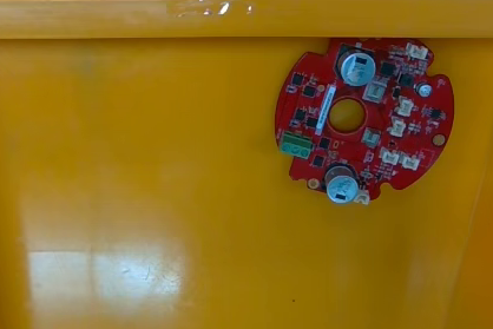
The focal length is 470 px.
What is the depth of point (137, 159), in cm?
26.1
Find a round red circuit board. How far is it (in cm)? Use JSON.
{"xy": [406, 118], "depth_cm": 23.9}
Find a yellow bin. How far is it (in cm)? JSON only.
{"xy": [119, 24], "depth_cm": 17.0}
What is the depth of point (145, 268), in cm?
28.9
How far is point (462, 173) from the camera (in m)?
0.27
